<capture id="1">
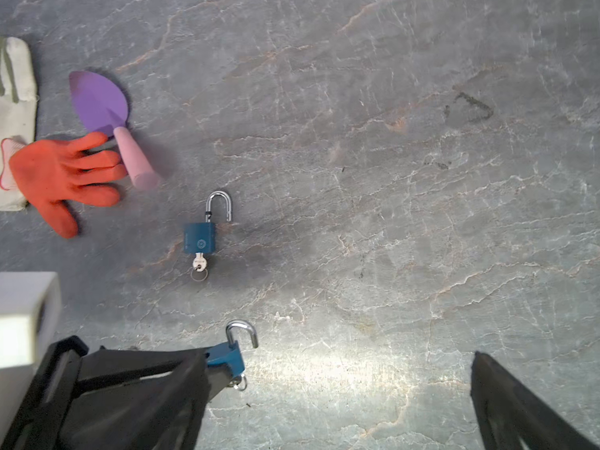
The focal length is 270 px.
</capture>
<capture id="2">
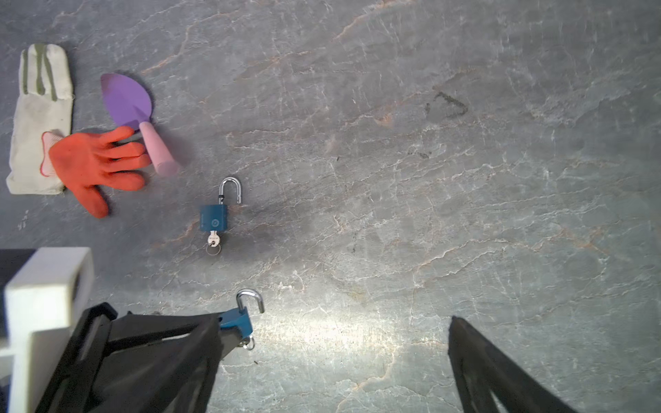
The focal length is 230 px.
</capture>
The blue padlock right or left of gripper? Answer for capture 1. left
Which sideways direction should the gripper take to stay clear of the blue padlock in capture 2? right
